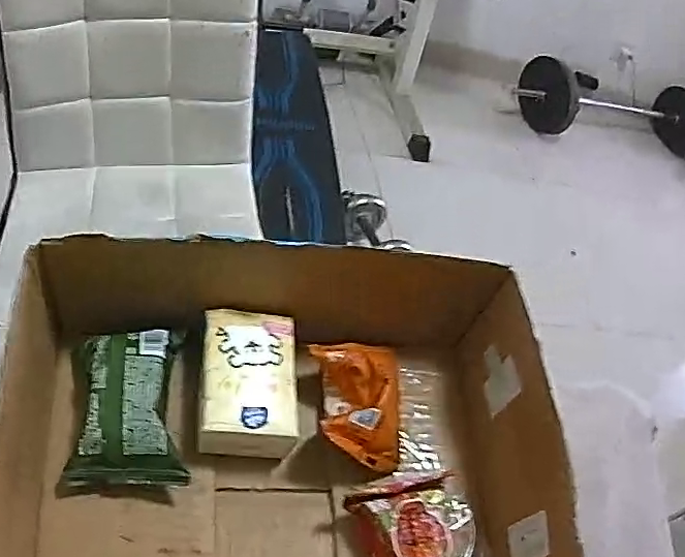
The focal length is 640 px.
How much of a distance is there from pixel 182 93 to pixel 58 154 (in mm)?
233

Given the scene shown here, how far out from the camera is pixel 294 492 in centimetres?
42.5

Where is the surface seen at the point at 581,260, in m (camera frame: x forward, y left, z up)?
(1.876, -0.747, 0.076)

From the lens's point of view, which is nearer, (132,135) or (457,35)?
(132,135)

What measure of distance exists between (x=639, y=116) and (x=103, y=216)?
2558mm

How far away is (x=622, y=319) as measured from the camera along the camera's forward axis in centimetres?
176.7

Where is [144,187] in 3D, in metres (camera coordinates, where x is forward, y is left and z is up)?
(1.010, 0.320, 0.156)

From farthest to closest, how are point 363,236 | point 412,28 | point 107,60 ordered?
1. point 412,28
2. point 363,236
3. point 107,60

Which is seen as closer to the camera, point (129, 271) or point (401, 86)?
point (129, 271)

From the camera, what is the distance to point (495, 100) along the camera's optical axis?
234.7 centimetres

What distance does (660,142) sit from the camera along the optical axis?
2.62 m

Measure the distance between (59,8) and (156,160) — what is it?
316 mm

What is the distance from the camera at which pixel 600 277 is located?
1856 millimetres

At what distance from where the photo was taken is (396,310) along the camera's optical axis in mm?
485

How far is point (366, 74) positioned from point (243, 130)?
1290 millimetres

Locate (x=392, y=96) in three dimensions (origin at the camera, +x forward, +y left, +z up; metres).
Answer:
(2.123, -0.194, 0.618)

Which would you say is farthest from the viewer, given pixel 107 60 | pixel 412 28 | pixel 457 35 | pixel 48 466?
pixel 457 35

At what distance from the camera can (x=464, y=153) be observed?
6.729 ft

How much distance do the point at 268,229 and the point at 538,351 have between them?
3.509 ft

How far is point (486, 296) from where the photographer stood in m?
0.48

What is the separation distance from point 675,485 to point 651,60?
182.7 centimetres

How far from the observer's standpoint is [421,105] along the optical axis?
7.115 feet

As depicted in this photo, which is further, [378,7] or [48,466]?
[378,7]
